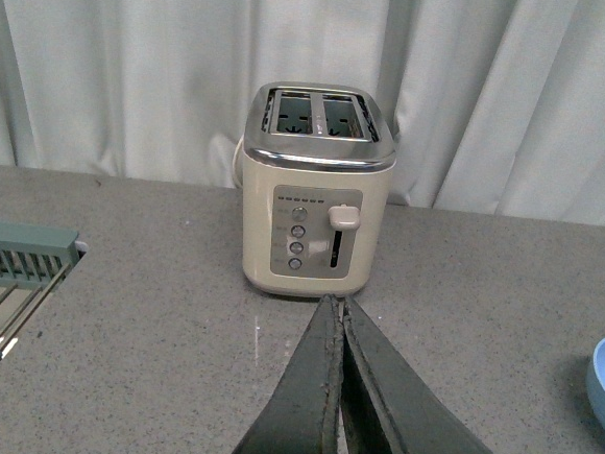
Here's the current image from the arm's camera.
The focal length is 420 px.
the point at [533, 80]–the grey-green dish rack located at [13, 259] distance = 74 centimeters.
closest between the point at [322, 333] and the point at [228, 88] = The point at [322, 333].
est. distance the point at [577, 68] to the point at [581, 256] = 26 centimeters.
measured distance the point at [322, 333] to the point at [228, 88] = 60 centimeters.
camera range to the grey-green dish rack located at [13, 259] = 56 centimeters.
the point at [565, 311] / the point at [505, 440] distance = 22 centimeters.
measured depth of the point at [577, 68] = 56 centimeters.
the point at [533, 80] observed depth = 56 centimeters.
